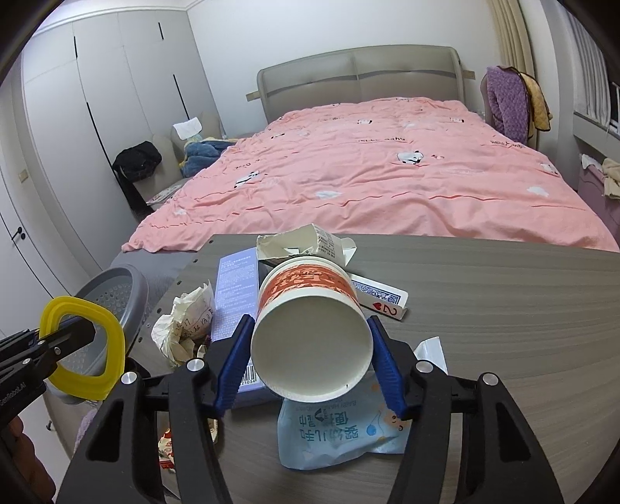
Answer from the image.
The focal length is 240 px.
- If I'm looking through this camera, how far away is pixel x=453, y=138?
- roughly 73.6 cm
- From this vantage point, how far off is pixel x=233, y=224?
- roughly 56.6 cm
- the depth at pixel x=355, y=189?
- roughly 56.4 cm
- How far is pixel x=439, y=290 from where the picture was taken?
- roughly 18.7 cm
